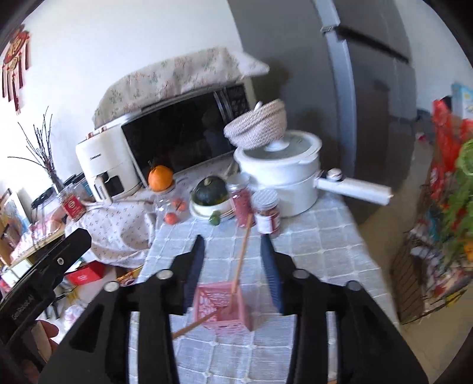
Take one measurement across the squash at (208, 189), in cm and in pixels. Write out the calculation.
Physical span ≈ 8.9 cm
Endpoints: (206, 177), (212, 205)
Span in the image = √((212 - 206)² + (205 - 177)²) = 29 px
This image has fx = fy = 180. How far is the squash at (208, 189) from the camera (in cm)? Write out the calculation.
Depth = focal length · physical span / span in the image = 180 · 8.9 / 29 = 55.2 cm
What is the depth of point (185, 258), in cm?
9.1
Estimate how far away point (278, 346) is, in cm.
23.3
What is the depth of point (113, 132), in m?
0.554
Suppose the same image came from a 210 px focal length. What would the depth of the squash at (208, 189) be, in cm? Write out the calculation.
Depth = focal length · physical span / span in the image = 210 · 8.9 / 29 = 64.4 cm
